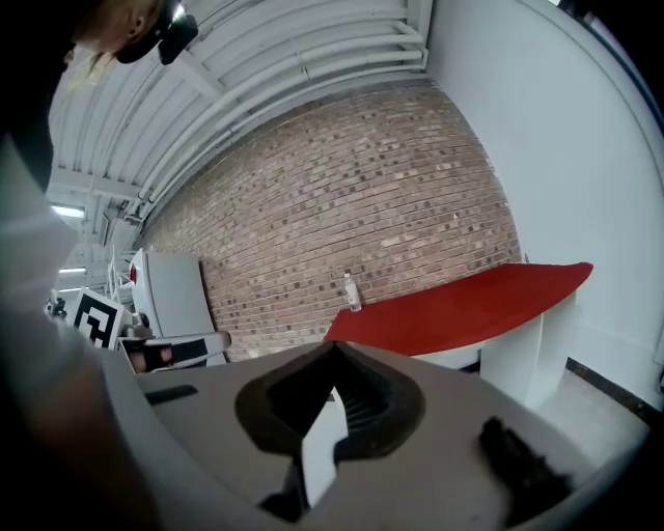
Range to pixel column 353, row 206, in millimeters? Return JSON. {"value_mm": 1000}
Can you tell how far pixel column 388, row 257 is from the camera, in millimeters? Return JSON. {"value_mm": 964}
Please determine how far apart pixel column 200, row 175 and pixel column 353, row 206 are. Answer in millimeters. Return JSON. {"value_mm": 1806}
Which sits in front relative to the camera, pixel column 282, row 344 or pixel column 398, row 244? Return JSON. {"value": "pixel column 398, row 244"}
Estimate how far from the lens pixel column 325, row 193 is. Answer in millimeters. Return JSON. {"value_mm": 1035}
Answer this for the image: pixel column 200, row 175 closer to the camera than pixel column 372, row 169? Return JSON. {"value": false}
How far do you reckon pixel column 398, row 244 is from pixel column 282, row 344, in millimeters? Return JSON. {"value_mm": 1144}
